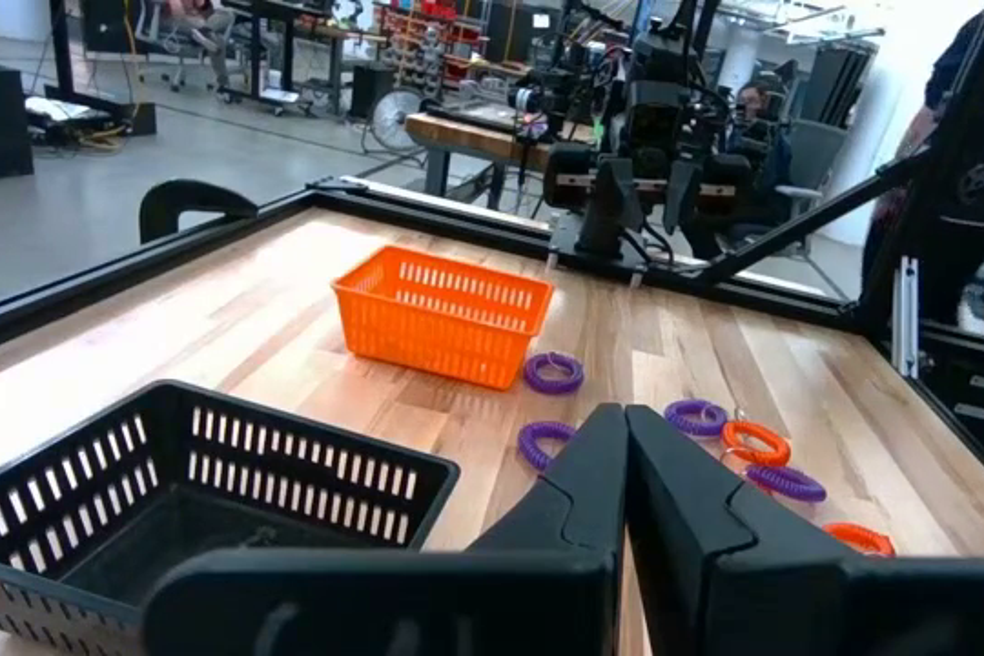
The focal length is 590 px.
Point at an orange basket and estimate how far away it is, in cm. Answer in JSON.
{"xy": [441, 316], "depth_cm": 41.8}
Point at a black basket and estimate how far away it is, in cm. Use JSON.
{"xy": [195, 472], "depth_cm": 29.3}
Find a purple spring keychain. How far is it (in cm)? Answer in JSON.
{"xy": [551, 385], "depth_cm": 46.6}
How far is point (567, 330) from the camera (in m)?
0.58
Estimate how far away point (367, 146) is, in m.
3.92
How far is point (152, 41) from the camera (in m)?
4.11
